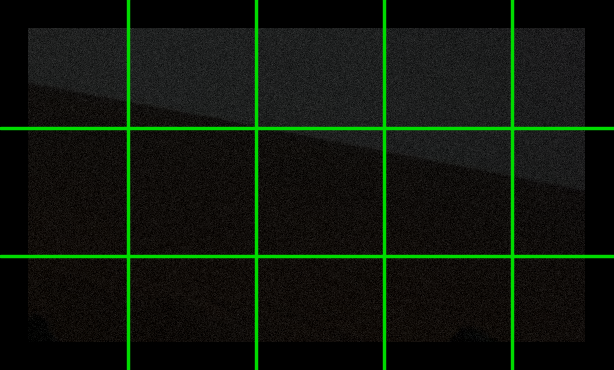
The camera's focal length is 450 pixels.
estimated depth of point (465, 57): 57.1 centimeters
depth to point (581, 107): 59.7 centimeters
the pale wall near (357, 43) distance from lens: 56.7 centimeters
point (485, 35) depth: 56.0 centimeters
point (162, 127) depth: 55.7 centimeters
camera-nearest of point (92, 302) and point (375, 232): point (92, 302)
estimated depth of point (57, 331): 26.9 centimeters
